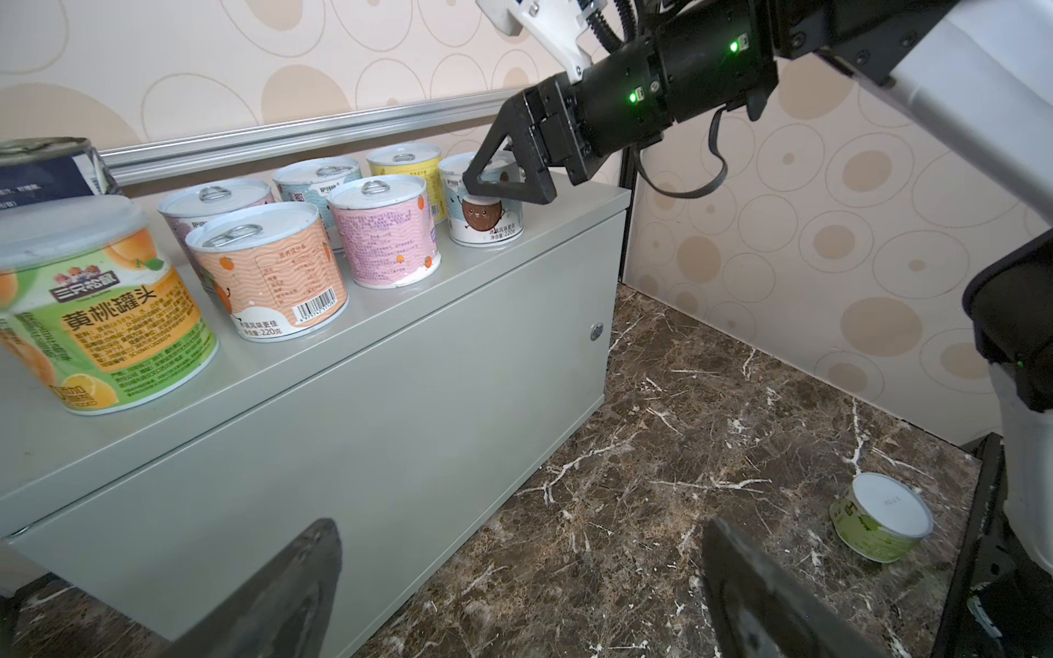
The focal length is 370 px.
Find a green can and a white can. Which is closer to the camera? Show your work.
Green can: pixel (878, 524), depth ≈ 42.2 cm
White can: pixel (487, 220), depth ≈ 32.5 cm
Comparison: 32.5 < 42.2
Answer: white can
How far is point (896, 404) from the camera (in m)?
0.661
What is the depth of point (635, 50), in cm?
23.2
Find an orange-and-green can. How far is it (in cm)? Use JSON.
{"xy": [108, 318], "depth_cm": 18.0}
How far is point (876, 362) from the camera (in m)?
0.662
